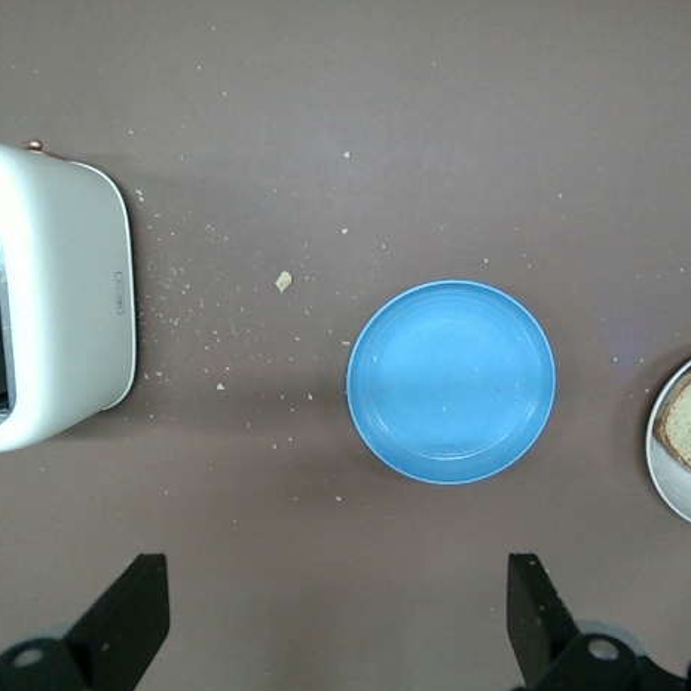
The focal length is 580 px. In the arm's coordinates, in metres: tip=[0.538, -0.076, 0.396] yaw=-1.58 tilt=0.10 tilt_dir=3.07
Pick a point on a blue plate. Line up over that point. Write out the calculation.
Blue plate: pixel (452, 370)
Where the gripper would land: (367, 338)
Gap right in the image ~ 0.082 m
Gap up in the image ~ -0.035 m
Image right, in the arm's axes = (cos(yaw), sin(yaw)) = (cos(-1.58), sin(-1.58)) = (-0.009, -1.000)
Image up, in the arm's axes = (-sin(yaw), cos(yaw)) = (1.000, -0.009)
Move = gap right * image right + gap up * image up = 0.082 * (-0.009, -1.000) + (-0.035) * (1.000, -0.009) = (-0.036, -0.082) m
Goal = tip + move = (0.538, -0.076) + (-0.036, -0.082) = (0.502, -0.158) m
Distance to move = sqrt((-0.036)**2 + (-0.082)**2) = 0.090 m
Already lined up (within 0.02 m)? 0.090 >= 0.02, so no
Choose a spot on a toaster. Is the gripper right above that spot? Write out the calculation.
Toaster: pixel (26, 229)
Where the gripper would land: (367, 338)
Gap right in the image ~ -0.226 m
Gap up in the image ~ 0.103 m
Image right, in the arm's axes = (cos(yaw), sin(yaw)) = (cos(-1.58), sin(-1.58)) = (-0.009, -1.000)
Image up, in the arm's axes = (-sin(yaw), cos(yaw)) = (1.000, -0.009)
Move = gap right * image right + gap up * image up = -0.226 * (-0.009, -1.000) + 0.103 * (1.000, -0.009) = (0.105, 0.225) m
Goal = tip + move = (0.538, -0.076) + (0.105, 0.225) = (0.643, 0.149) m
Distance to move = sqrt(0.105**2 + 0.225**2) = 0.248 m
Lined up (within 0.02 m)? 0.248 >= 0.02, so no
